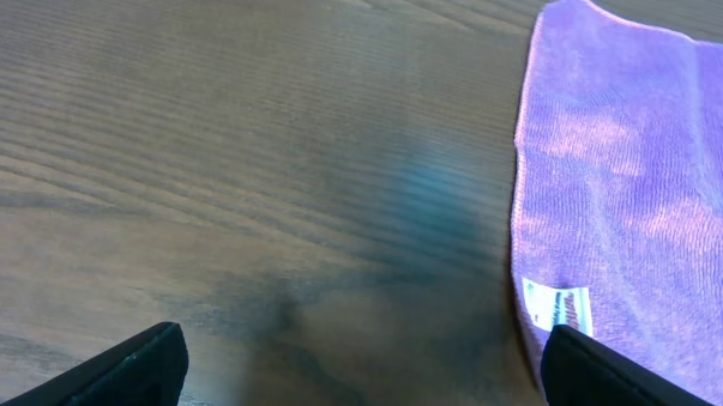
Input: How far back from the lens is point (77, 155) in centimetres?
Output: 19.3
Input: How far back from the lens is point (656, 24) in centimetres?
Output: 30.3
Input: How far back from the lens is point (161, 391) in centimetres?
Output: 8.5
Input: How far back from the lens is point (83, 270) in centimetres?
Output: 16.9
Input: How far back from the lens is point (236, 368) in centimetres?
Output: 16.0
Input: How far back from the lens is point (234, 266) in centimetres?
Output: 17.8
Input: Straight-line distance, point (156, 68) to point (161, 391) in centimetres?
Output: 19.7
Input: Say the depth of point (156, 68). In centimetres, please.
Output: 22.3
